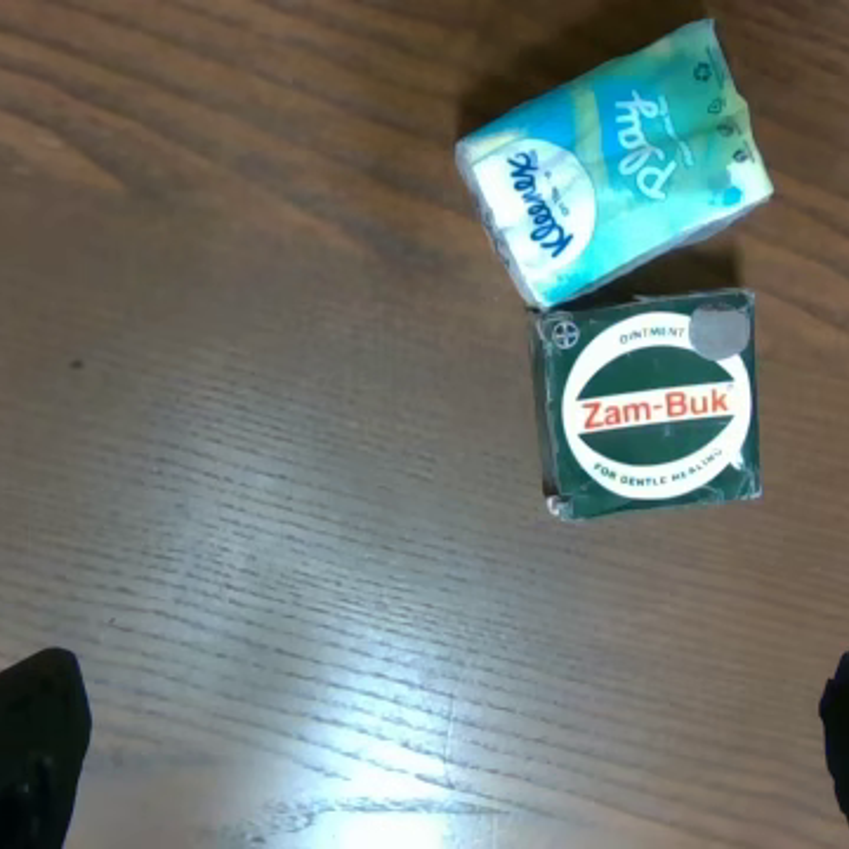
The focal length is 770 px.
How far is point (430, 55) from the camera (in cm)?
22.5
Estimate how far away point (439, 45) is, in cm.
22.5
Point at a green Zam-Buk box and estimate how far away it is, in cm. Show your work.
Position in the image: (645, 369)
Endpoints: (538, 417), (756, 393)
Span in the image = √((756 − 538)² + (417 − 393)²) = 219 px
Actual span ≈ 6.4 cm
Depth = focal length × actual span / span in the image = 770 × 6.4 / 219 = 22.5 cm
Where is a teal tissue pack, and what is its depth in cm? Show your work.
Position in the image: (614, 168)
Endpoints: (489, 228), (746, 108)
Span in the image = √((746 − 489)² + (228 − 108)²) = 284 px
Actual span ≈ 7.6 cm
Depth = focal length × actual span / span in the image = 770 × 7.6 / 284 = 20.6 cm
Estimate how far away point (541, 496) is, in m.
0.253
